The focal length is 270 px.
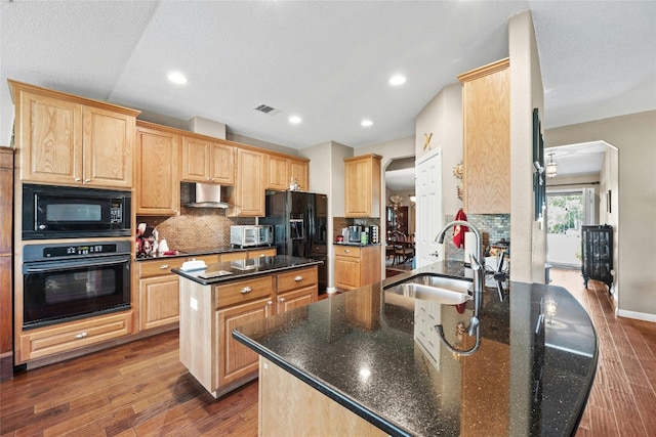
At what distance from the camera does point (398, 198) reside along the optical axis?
10.2 m

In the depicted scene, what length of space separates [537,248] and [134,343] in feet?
12.5

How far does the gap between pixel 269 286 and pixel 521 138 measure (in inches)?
82.8

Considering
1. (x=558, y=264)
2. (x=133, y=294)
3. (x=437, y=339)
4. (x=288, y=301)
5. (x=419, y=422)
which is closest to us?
(x=419, y=422)

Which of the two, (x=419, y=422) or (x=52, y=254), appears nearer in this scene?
(x=419, y=422)

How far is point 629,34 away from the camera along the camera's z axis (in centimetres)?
203

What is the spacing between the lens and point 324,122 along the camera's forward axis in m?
3.91

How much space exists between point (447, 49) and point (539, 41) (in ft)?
2.20

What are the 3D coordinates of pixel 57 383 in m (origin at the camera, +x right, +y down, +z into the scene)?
(-2.13, 1.30, 2.16)

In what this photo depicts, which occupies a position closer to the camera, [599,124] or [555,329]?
[555,329]

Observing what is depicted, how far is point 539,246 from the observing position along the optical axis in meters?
2.17

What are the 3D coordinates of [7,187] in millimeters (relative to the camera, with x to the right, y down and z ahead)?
(-2621, -252, 2240)

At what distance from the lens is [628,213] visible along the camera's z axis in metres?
3.61

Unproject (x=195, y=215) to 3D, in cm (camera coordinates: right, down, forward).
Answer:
(-190, -4, 391)

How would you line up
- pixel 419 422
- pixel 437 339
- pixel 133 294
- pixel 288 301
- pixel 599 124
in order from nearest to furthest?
pixel 419 422 → pixel 437 339 → pixel 288 301 → pixel 133 294 → pixel 599 124

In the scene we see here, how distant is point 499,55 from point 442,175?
110 centimetres

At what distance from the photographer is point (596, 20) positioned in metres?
1.88

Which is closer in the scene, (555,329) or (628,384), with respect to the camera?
(555,329)

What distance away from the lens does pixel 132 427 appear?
1702 mm

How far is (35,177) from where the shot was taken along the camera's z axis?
91.7 inches

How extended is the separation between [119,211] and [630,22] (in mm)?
4494

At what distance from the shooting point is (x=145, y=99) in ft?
10.3

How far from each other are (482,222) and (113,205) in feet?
11.7
